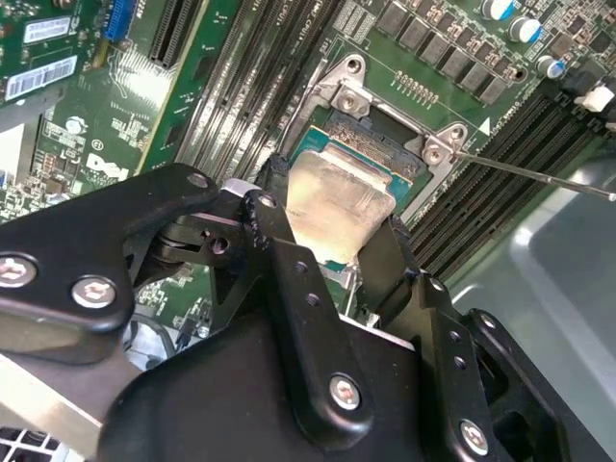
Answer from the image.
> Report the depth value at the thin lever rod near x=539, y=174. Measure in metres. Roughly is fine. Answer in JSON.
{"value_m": 0.13}
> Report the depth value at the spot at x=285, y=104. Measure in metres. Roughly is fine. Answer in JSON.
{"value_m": 0.16}
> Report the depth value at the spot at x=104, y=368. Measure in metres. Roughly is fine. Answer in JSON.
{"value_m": 0.06}
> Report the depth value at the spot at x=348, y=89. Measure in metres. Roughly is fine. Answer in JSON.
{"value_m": 0.16}
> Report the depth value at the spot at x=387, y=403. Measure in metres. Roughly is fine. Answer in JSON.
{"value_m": 0.07}
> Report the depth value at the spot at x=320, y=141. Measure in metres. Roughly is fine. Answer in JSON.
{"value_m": 0.13}
